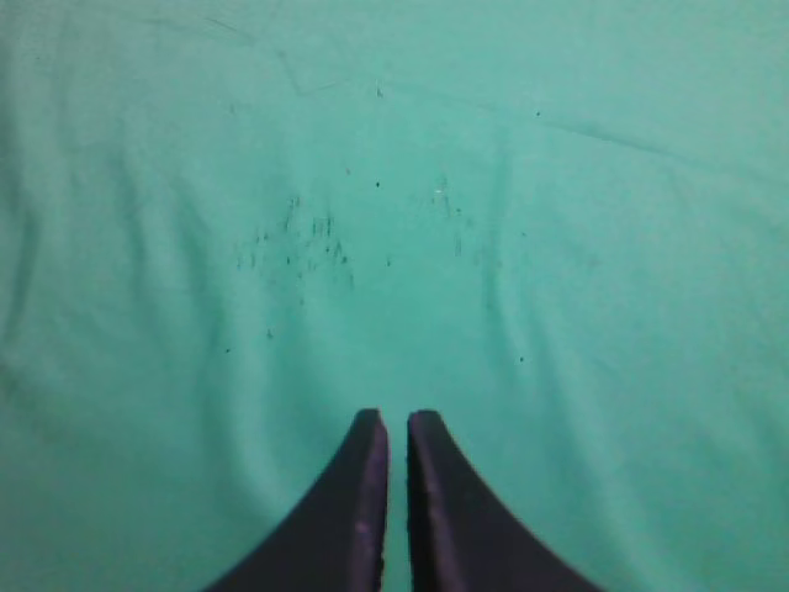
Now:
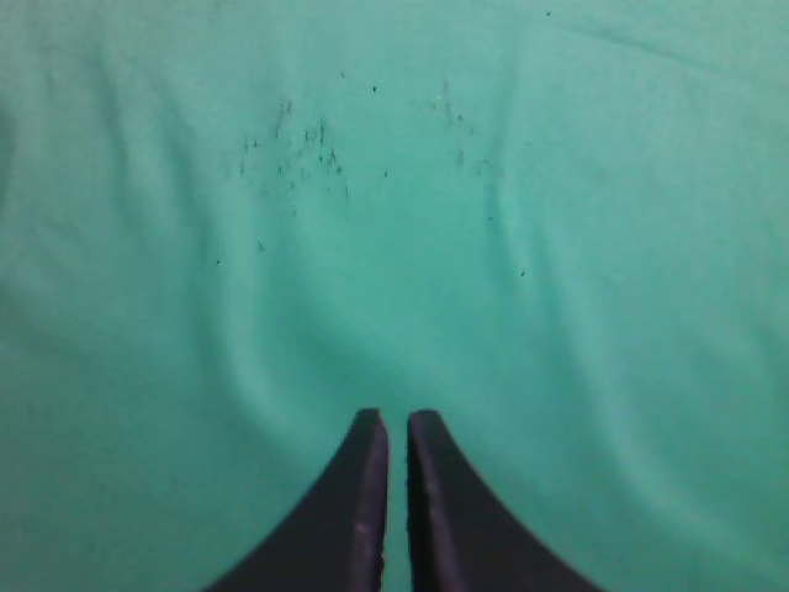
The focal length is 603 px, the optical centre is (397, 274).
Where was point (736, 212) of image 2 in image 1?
[727, 299]
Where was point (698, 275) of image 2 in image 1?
[693, 361]
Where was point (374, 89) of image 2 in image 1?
[377, 185]
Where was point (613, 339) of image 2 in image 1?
[612, 425]
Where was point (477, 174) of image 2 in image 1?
[476, 263]
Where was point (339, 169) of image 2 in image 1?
[345, 259]
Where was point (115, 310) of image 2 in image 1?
[127, 398]
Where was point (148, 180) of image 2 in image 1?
[163, 272]
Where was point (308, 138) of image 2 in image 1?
[316, 231]
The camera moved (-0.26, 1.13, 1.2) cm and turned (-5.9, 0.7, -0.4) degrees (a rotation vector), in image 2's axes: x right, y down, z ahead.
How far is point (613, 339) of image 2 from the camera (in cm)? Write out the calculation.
Same point in image 1: (612, 425)
Lens distortion: small
Corrected for the turn = (612, 425) rotated by (5.9, -0.7, 0.4) degrees = (599, 361)
Disparity in y = 361 - 339 = 22 px
Pixels from centre = 361 - 274 = 87 px
Depth = (focal length · move down - pixels from centre · move ahead) / disparity = (603 · 1.13 - 87 · 1.2) / 22 = (681.39 - 104.4) / 22 = 576.99 / 22 = 26.2 cm
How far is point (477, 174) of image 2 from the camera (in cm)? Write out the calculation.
Same point in image 1: (476, 263)
Lens distortion: small
Corrected for the turn = (476, 263) rotated by (5.9, -0.7, 0.4) degrees = (469, 201)
Disparity in y = 201 - 174 = 27 px
Pixels from centre = 201 - 274 = -73 px
Depth = (focal length · move down - pixels from centre · move ahead) / disparity = (603 · 1.13 - (-73) · 1.2) / 27 = (681.39 - (-87.6)) / 27 = 768.99 / 27 = 28.5 cm
